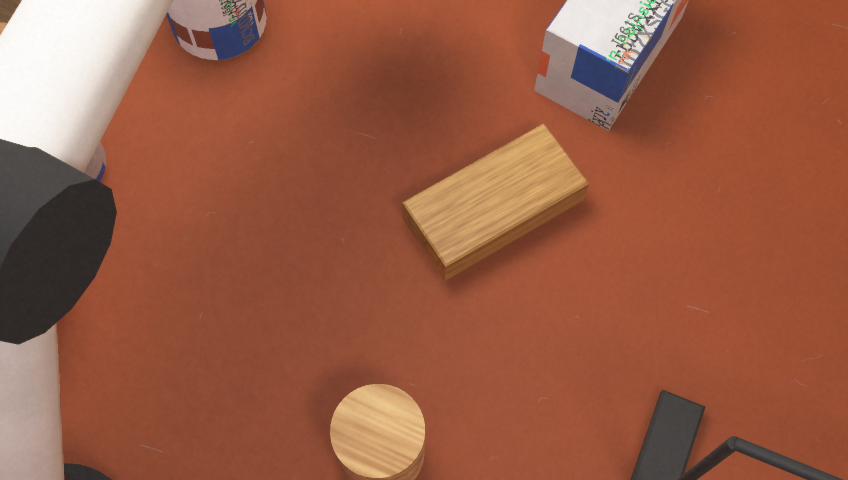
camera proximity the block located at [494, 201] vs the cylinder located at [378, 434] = The cylinder
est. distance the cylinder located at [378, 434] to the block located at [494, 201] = 191 mm
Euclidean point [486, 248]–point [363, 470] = 187 mm
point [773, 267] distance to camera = 754 mm
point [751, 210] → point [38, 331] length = 531 mm
